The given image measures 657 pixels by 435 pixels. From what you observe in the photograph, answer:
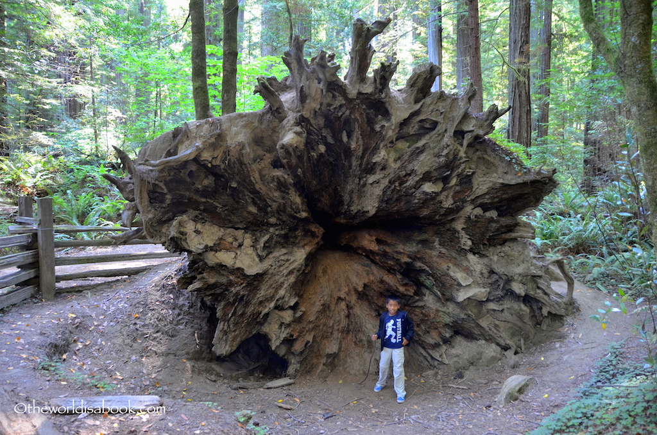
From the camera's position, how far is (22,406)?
3318 millimetres

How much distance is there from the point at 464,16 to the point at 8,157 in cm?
1517

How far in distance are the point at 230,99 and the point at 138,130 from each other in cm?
773

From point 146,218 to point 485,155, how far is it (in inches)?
181

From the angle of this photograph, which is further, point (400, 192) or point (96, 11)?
point (96, 11)

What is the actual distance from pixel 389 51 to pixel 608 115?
623 cm

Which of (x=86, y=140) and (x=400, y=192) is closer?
(x=400, y=192)

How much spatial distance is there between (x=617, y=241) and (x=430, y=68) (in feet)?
16.9

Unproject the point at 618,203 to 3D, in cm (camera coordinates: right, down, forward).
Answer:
(526, -25, 691)

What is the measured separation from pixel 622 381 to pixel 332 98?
4372mm

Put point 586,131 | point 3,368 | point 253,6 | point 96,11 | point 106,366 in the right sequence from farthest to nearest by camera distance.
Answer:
1. point 253,6
2. point 96,11
3. point 586,131
4. point 106,366
5. point 3,368

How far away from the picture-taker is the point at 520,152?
881cm

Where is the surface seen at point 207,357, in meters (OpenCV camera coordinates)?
(-1.77, 2.05, 5.60)

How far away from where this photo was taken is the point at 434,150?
198 inches

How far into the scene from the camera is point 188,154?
4.48m

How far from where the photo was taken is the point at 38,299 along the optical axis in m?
6.35

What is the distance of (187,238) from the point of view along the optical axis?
15.6 feet

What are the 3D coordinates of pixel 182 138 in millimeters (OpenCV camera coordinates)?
(-1870, -1015, 4891)

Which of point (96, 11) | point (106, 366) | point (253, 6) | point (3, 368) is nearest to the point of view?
point (3, 368)

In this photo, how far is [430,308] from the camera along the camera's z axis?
548 centimetres

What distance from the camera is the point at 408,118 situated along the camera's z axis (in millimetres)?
5176

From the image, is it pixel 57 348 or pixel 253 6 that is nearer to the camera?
pixel 57 348

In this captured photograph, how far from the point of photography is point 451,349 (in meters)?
5.46
